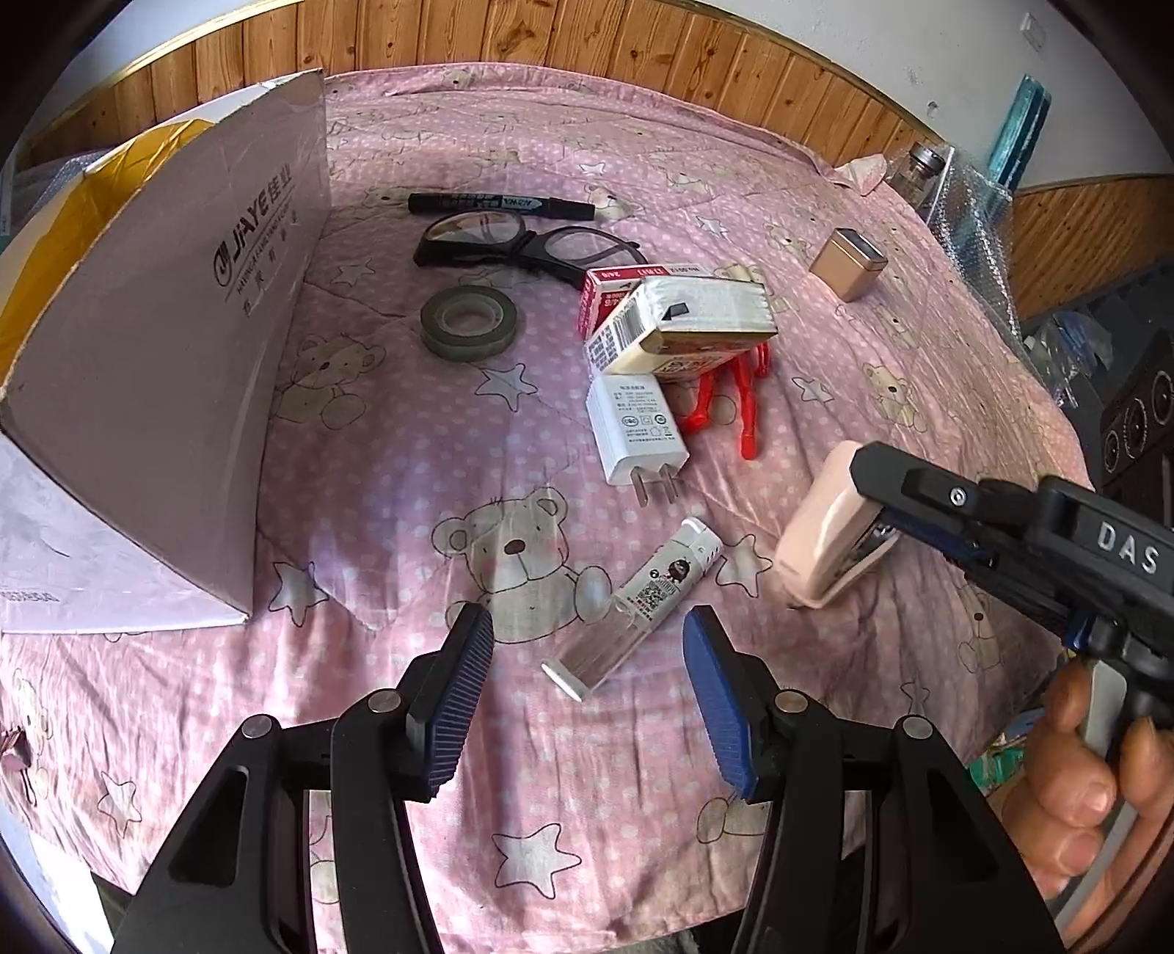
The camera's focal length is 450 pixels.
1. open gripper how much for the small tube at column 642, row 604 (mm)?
Approximately 19 mm.
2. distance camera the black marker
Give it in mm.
Approximately 250 mm.
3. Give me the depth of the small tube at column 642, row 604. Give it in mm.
Approximately 151 mm.
